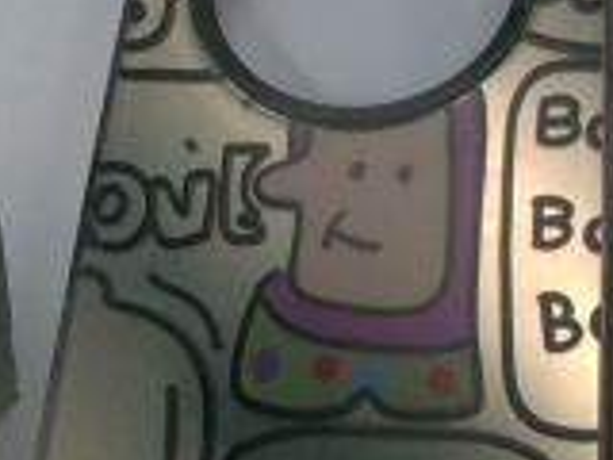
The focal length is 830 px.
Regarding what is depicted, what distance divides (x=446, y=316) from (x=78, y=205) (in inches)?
2.60

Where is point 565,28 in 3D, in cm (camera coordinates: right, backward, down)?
(4.0, -12.8, -3.1)

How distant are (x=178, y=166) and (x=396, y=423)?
2.04 inches

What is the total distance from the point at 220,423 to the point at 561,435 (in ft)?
0.155

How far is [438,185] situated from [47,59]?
77 millimetres

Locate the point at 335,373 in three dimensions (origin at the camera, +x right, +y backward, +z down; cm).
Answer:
(0.4, -12.0, 2.0)

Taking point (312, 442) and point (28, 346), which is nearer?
point (312, 442)

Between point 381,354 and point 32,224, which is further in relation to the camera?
point 32,224

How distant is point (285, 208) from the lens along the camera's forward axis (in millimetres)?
128

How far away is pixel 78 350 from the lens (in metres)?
0.126

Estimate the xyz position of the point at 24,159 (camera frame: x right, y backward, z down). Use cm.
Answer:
(-5.0, -14.8, -1.3)

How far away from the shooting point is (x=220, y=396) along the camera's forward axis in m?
0.121

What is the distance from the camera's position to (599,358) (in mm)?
115

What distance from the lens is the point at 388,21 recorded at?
14.2cm

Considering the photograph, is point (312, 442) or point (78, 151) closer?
point (312, 442)

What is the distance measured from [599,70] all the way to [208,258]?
66 millimetres

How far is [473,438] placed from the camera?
11.5 cm

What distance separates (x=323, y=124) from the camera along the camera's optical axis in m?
0.130

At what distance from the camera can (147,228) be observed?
0.130 meters

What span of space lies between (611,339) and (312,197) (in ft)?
0.155

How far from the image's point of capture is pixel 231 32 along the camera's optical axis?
0.482 ft
